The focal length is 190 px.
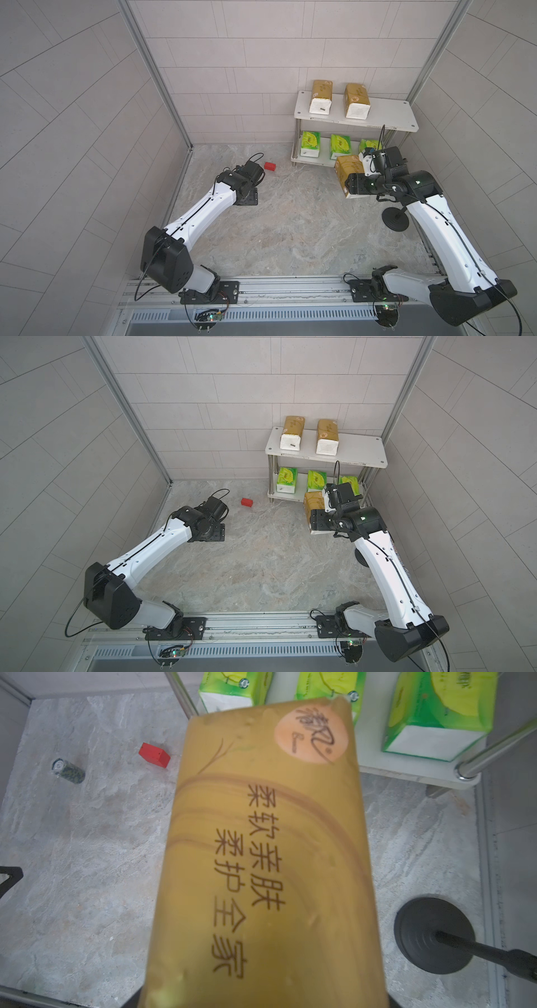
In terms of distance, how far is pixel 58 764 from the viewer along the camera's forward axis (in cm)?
45.4

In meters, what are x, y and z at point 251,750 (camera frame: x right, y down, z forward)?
(-0.004, -0.039, 0.079)

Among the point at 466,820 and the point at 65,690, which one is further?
the point at 65,690

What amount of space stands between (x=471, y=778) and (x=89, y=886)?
0.75 metres

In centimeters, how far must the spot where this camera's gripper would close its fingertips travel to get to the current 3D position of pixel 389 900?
33.2

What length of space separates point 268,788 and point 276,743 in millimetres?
22

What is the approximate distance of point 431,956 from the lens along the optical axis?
30.3 centimetres

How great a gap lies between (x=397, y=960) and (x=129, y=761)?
2.307 ft

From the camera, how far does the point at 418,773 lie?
0.987ft

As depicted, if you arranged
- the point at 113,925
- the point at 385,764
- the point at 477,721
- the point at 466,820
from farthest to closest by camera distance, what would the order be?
the point at 113,925 > the point at 466,820 > the point at 385,764 > the point at 477,721

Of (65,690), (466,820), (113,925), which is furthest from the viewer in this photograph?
(65,690)

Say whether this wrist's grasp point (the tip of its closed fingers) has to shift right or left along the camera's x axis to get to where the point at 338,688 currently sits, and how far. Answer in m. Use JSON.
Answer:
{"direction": "right", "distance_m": 0.114}

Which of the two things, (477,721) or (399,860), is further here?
(399,860)

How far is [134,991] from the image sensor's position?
1.235 feet

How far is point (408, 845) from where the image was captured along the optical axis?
34.4 cm

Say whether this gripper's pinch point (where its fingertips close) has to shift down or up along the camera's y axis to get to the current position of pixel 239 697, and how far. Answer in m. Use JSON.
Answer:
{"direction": "up", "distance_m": 0.278}

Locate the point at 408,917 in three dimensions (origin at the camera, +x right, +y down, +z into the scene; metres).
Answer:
(0.254, 0.109, 0.320)

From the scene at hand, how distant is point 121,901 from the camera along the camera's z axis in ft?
1.37

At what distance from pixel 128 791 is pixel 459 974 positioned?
739mm

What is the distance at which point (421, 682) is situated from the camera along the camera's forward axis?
0.825 feet

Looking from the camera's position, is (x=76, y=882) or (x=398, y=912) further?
(x=76, y=882)

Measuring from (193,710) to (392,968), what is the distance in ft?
1.79

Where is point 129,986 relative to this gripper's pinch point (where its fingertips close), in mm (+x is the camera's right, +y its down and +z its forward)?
(-264, 207, 285)

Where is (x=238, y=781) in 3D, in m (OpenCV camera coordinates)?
(-0.009, -0.025, 0.074)

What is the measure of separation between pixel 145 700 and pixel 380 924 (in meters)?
0.74

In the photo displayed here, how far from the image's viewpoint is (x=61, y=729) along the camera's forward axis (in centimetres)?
53.7

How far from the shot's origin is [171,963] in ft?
0.18
